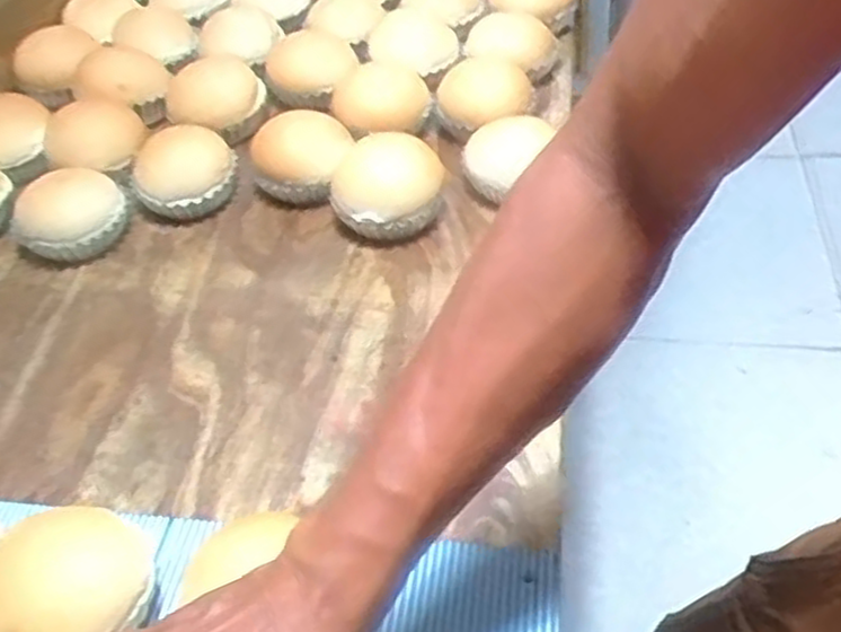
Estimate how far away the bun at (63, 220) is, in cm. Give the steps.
Edges: (12, 213), (130, 213)
Real size ≈ 10.4 cm
Apparent size = 130 - 12 = 118 px
Focal length ≈ 840 px
Distance from the camera = focal length · real size / apparent size = 840 · 10.4 / 118 = 74.0 cm
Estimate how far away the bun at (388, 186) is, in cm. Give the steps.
Edges: (330, 186), (442, 186)
Real size ≈ 9.8 cm
Apparent size = 442 - 330 = 112 px
Distance from the camera = focal length · real size / apparent size = 840 · 9.8 / 112 = 73.5 cm
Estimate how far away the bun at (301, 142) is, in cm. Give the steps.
Edges: (250, 144), (353, 144)
Real size ≈ 9.3 cm
Apparent size = 353 - 250 = 103 px
Distance from the camera = focal length · real size / apparent size = 840 · 9.3 / 103 = 75.8 cm
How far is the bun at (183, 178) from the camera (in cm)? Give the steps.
Edges: (130, 172), (235, 172)
Real size ≈ 9.5 cm
Apparent size = 235 - 130 = 105 px
Distance from the camera = focal length · real size / apparent size = 840 · 9.5 / 105 = 76.0 cm
